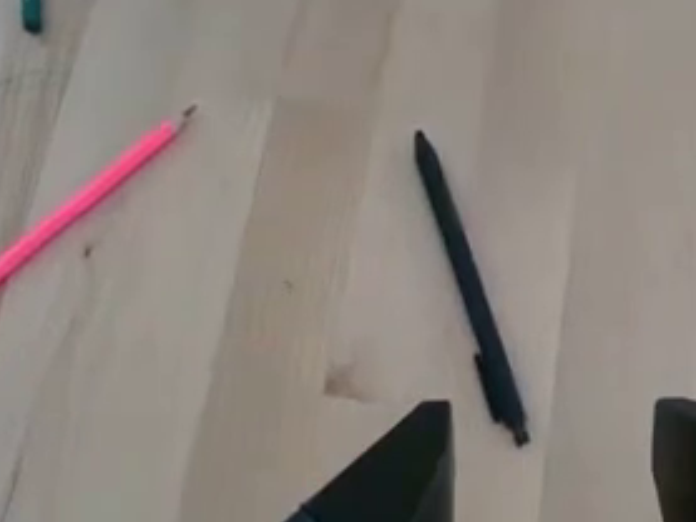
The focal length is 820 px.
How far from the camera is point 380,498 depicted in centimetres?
7.5

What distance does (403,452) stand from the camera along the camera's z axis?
0.085 meters

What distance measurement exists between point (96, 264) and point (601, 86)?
23.9cm

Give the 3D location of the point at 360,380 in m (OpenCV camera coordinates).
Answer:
(0.006, 0.050, 0.343)

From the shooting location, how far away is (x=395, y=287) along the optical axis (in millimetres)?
353

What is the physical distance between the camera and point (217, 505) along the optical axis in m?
0.334

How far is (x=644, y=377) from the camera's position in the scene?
1.079ft

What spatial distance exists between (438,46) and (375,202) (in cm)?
8.3

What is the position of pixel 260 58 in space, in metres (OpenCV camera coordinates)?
(-0.039, -0.093, 0.395)

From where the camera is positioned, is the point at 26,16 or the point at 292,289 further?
the point at 26,16

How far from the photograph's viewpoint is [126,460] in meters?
0.344

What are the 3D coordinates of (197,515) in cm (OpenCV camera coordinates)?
(-5.8, 10.1, 33.3)

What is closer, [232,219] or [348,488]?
[348,488]

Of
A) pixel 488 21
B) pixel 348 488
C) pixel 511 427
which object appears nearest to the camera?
pixel 348 488

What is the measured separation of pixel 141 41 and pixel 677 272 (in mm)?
267

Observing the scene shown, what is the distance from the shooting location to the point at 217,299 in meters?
0.361

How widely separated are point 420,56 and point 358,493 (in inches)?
13.16

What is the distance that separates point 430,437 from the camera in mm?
90

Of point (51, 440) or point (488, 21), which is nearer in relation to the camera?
point (51, 440)

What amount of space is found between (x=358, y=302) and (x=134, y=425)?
4.07 inches

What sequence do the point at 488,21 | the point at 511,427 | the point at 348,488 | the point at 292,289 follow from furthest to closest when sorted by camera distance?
1. the point at 488,21
2. the point at 292,289
3. the point at 511,427
4. the point at 348,488

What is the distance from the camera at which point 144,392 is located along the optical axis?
352mm

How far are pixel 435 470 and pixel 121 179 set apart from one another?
32.2cm
